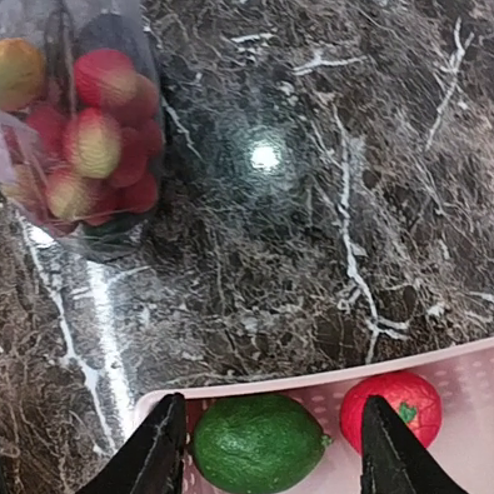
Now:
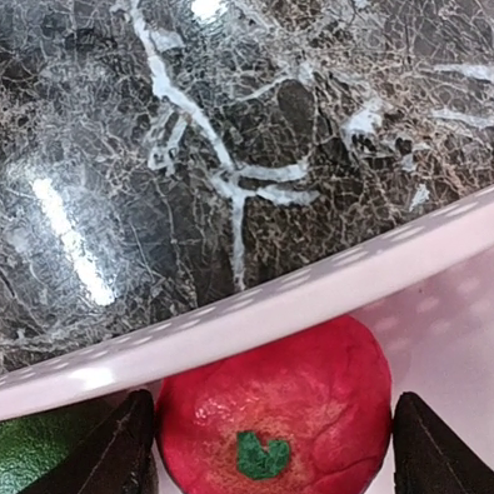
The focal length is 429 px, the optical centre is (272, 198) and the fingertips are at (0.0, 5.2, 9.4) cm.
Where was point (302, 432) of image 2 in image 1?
[419, 407]
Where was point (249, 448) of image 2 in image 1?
[403, 408]
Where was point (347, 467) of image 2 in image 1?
[430, 426]
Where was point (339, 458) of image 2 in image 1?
[428, 421]
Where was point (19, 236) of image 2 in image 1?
[250, 321]
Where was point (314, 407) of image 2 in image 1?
[424, 399]
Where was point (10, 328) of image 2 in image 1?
[222, 368]
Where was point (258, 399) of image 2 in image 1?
[407, 393]
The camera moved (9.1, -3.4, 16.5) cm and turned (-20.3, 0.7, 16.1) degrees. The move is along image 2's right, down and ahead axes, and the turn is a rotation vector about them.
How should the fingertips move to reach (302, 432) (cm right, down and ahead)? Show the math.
Same point in image 1: (419, 407)
Lens distortion: too large to triangulate
Depth ≈ 7.7 cm
Right of the camera ≈ 0.6 cm
Down from the camera ≈ 4.7 cm
Offset = (right, down, depth) − fingertips = (0.6, 4.7, 7.7) − (0.0, 5.2, 9.4) = (0.6, -0.5, -1.7) cm
Between the fingers? maybe
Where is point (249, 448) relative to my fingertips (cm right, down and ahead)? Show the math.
Same point in image 1: (403, 408)
Lens distortion: too large to triangulate
Depth ≈ 7.6 cm
Right of the camera ≈ -0.5 cm
Down from the camera ≈ 5.0 cm
Offset = (right, down, depth) − fingertips = (-0.5, 5.0, 7.6) − (0.0, 5.2, 9.4) = (-0.5, -0.2, -1.8) cm
Between the fingers? yes
